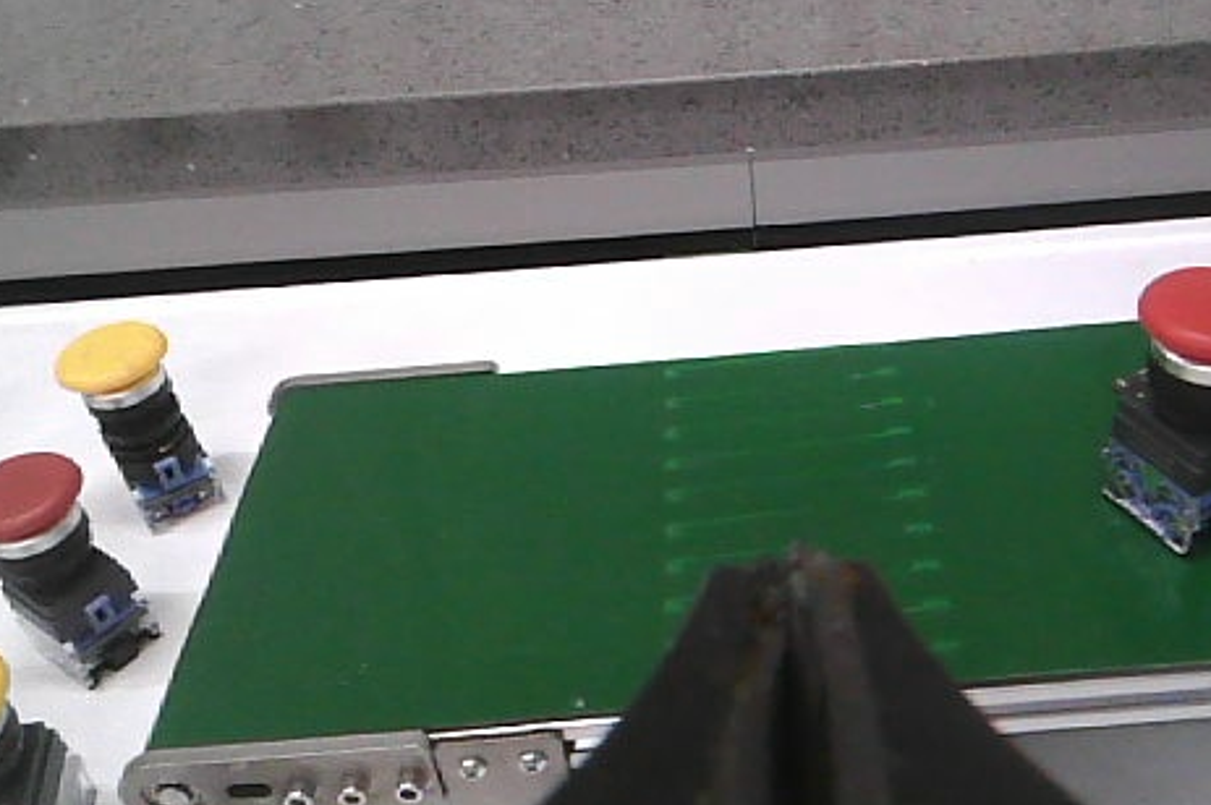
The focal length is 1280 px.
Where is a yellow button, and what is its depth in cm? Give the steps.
Position in the image: (129, 414)
Edges: (100, 329), (172, 520)
Apparent size = sqrt((172 - 100)**2 + (520 - 329)**2) = 204 px
Real size ~ 7.8 cm
Depth = focal length * real size / apparent size = 1280 * 7.8 / 204 = 48.9 cm
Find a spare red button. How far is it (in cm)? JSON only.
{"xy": [40, 558], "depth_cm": 40.9}
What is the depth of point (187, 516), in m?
0.501
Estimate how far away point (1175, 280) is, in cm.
35.3
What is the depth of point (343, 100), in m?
0.567
